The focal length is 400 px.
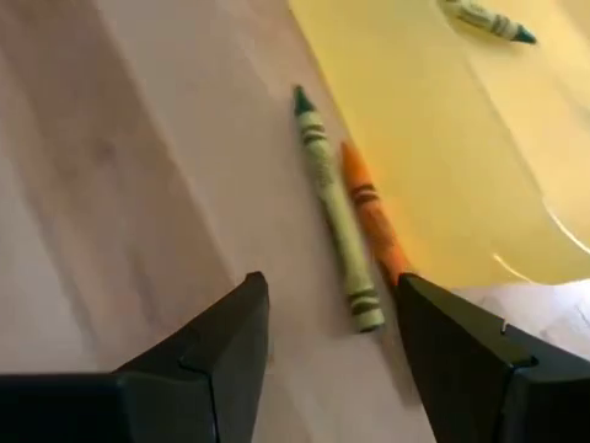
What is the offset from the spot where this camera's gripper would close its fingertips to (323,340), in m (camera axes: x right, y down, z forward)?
(-0.003, 0.019, 0.016)

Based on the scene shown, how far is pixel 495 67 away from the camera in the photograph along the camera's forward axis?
7.28 inches

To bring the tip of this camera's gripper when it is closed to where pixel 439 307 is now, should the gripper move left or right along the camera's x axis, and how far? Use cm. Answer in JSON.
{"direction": "right", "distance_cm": 1.7}

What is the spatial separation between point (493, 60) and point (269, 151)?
0.122 metres

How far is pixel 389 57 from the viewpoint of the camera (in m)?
0.172

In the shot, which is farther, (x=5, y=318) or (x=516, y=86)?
(x=516, y=86)

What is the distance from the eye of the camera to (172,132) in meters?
0.138

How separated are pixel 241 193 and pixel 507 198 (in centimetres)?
10.7

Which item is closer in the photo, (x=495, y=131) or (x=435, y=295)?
(x=435, y=295)

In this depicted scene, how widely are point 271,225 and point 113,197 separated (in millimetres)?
51

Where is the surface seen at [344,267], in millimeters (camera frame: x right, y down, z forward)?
(17, 16, 135)

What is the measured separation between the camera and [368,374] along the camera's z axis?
0.125 metres

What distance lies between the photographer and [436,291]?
9.1 centimetres

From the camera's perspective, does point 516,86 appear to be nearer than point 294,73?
No

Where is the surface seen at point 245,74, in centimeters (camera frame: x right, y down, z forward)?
(-1.9, -5.7, 15.3)

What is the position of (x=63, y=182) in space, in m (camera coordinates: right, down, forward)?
(-0.072, -0.012, 0.125)

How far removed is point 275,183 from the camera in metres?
0.141

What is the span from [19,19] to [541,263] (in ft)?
0.699

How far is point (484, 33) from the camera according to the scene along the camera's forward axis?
19.1 cm

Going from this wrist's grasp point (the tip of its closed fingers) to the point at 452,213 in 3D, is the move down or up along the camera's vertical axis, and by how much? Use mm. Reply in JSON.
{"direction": "up", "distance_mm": 21}

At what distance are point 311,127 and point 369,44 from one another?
0.175 feet

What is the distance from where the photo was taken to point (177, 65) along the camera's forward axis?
148 mm

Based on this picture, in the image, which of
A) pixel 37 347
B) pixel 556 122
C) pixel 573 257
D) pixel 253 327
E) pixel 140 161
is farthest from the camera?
pixel 556 122

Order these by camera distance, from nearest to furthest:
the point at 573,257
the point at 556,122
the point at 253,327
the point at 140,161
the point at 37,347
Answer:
the point at 253,327
the point at 37,347
the point at 140,161
the point at 573,257
the point at 556,122

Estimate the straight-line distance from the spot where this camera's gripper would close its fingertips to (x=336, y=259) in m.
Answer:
0.027

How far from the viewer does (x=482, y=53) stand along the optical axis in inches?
7.31
